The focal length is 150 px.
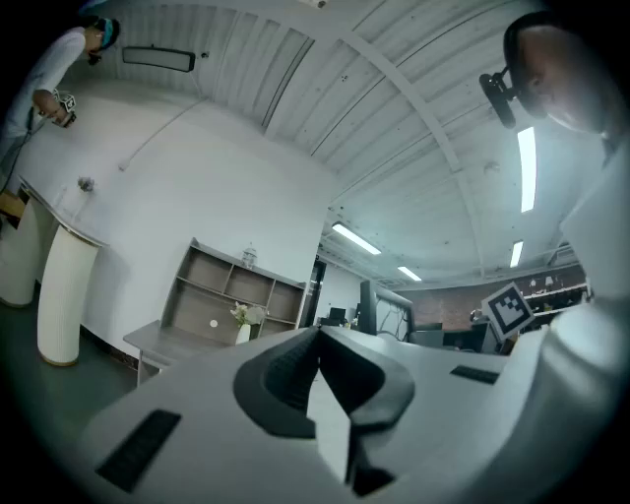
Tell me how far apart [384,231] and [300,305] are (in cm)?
249.8

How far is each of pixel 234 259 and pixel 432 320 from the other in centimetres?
546.2

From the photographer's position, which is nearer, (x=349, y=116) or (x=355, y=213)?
(x=349, y=116)

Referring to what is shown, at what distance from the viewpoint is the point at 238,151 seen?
125.6 cm

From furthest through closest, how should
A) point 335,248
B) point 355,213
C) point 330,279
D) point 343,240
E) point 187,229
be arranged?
point 330,279 > point 335,248 > point 343,240 > point 355,213 > point 187,229

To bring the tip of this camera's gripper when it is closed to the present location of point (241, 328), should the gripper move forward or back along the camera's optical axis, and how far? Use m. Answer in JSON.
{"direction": "forward", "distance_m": 0.712}

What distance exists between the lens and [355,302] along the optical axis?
4882mm

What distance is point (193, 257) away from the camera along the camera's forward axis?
2.911ft

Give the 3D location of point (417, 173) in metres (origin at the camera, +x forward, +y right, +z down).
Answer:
(1.612, 1.349, -1.042)

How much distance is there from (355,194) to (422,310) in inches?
176.14

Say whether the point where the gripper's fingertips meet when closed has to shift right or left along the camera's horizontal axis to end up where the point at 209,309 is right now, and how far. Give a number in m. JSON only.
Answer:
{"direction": "left", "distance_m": 0.756}

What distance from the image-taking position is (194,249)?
0.85 metres

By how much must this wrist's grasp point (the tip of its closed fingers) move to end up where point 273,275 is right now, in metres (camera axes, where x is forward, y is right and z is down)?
(1.050, -0.352, 0.132)

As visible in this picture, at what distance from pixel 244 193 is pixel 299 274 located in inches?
34.85

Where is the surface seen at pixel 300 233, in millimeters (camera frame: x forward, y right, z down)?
(1429, -149, -178)

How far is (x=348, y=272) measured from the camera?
5.08m

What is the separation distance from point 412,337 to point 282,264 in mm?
1153

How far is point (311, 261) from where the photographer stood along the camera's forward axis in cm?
142.2

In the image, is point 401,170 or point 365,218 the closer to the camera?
point 401,170

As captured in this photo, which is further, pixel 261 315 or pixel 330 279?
pixel 330 279

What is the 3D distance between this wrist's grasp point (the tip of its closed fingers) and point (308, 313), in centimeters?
424.8

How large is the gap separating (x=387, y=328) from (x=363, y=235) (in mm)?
3241

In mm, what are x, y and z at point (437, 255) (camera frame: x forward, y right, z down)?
(3072, 2993, 82)

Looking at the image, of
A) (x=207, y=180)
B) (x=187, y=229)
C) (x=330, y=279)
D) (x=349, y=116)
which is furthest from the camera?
(x=330, y=279)

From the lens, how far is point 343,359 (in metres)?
0.08

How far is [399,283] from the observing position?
5.02m

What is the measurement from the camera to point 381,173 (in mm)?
1803
